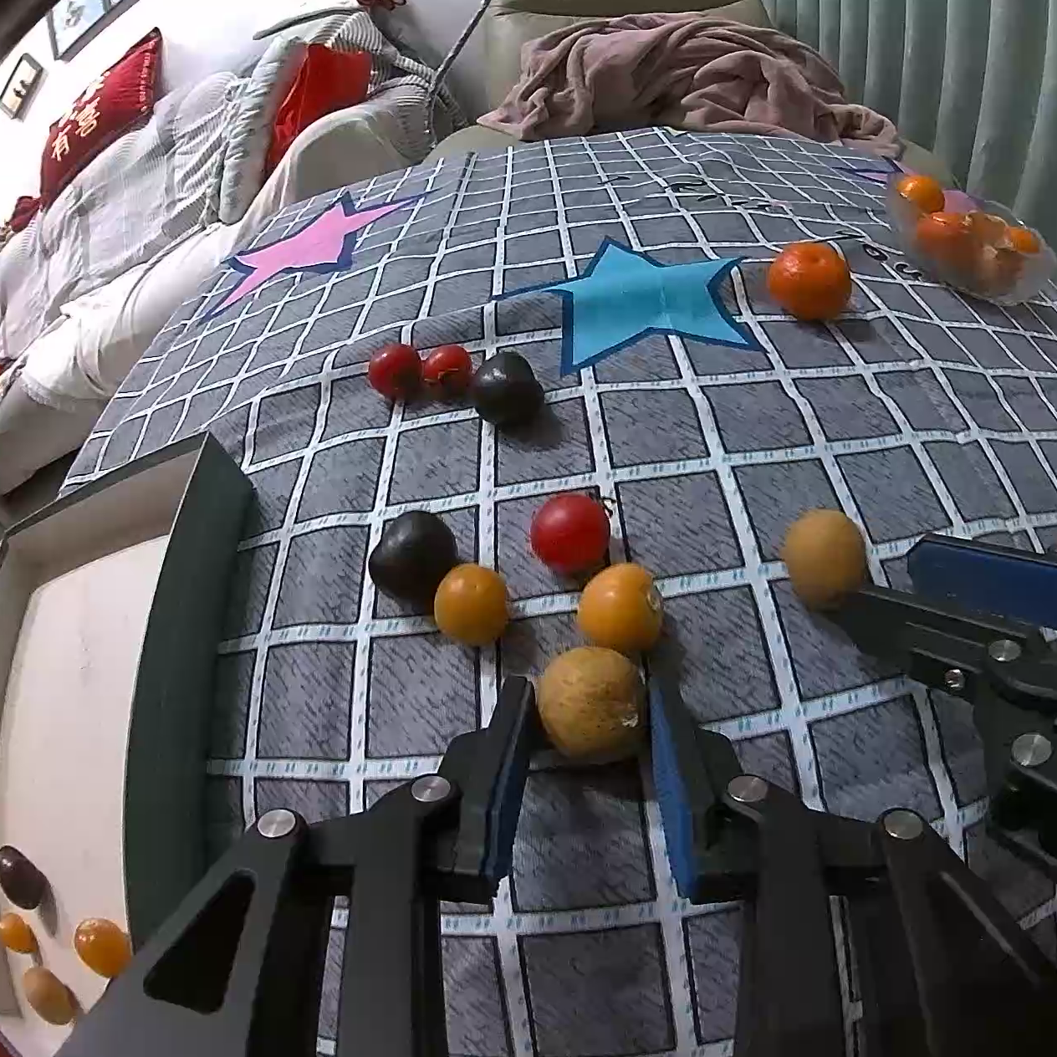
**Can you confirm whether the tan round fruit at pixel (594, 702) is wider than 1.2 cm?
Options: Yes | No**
Yes

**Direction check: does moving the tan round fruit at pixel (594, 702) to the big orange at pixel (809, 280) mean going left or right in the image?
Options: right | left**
right

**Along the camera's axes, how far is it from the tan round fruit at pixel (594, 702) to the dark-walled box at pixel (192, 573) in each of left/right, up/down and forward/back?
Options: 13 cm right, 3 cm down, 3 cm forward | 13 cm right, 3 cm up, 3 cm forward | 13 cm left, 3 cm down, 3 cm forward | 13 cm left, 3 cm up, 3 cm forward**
13 cm left, 3 cm up, 3 cm forward

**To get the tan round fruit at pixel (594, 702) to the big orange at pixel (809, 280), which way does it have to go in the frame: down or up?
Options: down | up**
up

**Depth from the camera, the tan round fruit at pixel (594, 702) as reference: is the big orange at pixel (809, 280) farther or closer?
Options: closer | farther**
farther

